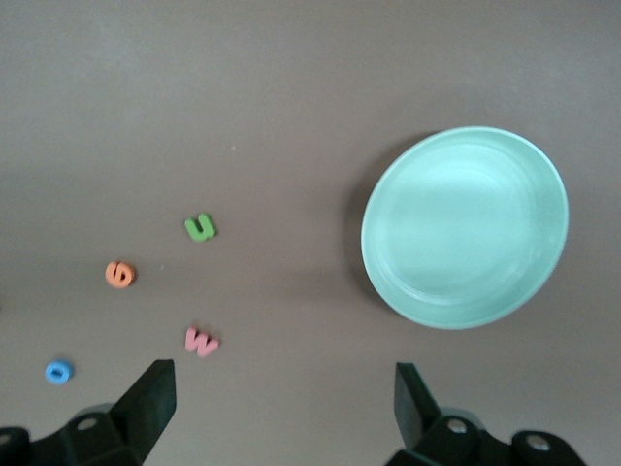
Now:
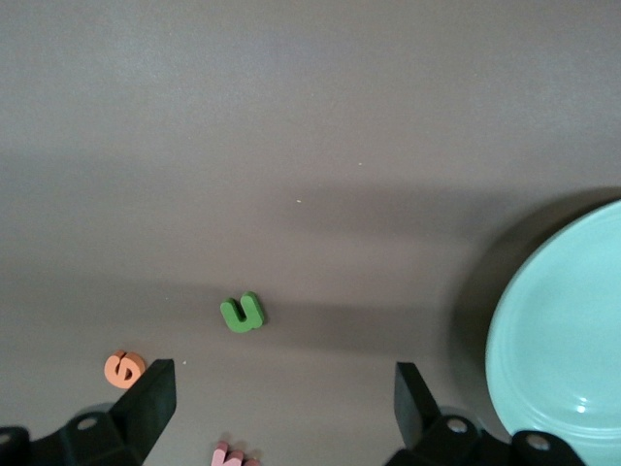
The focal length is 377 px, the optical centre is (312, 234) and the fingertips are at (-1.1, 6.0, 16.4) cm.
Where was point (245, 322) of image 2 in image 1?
[203, 233]
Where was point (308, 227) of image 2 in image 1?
[241, 165]
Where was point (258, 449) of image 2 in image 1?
[219, 330]
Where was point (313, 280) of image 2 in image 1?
[248, 201]
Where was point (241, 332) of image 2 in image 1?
[200, 241]
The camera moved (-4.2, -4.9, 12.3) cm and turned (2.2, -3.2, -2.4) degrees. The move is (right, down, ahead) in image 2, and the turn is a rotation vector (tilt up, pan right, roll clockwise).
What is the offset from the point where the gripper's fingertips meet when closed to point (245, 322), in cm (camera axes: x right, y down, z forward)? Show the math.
In image 1: (203, 233)
Lens distortion: small
With the camera's turn undone = (203, 233) rotated by (-2.2, 3.2, 2.4) degrees = (225, 243)
Parallax in y = 243 - 322 = -79 px
Pixels from centre = 243 - 234 = 9 px
Depth = (focal length * move down - pixels from centre * move ahead) / parallax = (377 * (-4.9) - 9 * 12.3) / (-79) = (-1847.3 - 110.7) / (-79) = -1958 / (-79) = 24.8 cm
Right of the camera = (x - centre x) * depth / focal length = (245 - 312) * 24.8 / 377 = -4.4 cm
Down from the camera = (y - centre y) * depth / focal length = (322 - 234) * 24.8 / 377 = 5.8 cm
Offset = (right, down, depth) - fingertips = (-4.4, 5.8, 24.8) - (-1.1, 6.0, 16.4) = (-3.3, -0.2, 8.4) cm
Between the fingers? no
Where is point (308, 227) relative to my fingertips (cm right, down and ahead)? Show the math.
In image 1: (241, 165)
Lens distortion: small
With the camera's turn undone = (241, 165) rotated by (-2.2, 3.2, 2.4) degrees = (266, 178)
Parallax in y = 178 - 227 = -49 px
Pixels from centre = 178 - 234 = -56 px
Depth = (focal length * move down - pixels from centre * move ahead) / parallax = (377 * (-4.9) - (-56) * 12.3) / (-49) = (-1847.3 - (-688.8)) / (-49) = -1158.5 / (-49) = 23.6 cm
Right of the camera = (x - centre x) * depth / focal length = (308 - 312) * 23.6 / 377 = -0.3 cm
Down from the camera = (y - centre y) * depth / focal length = (227 - 234) * 23.6 / 377 = -0.4 cm
Offset = (right, down, depth) - fingertips = (-0.3, -0.4, 23.6) - (-1.1, 6.0, 16.4) = (0.8, -6.4, 7.2) cm
Between the fingers? no
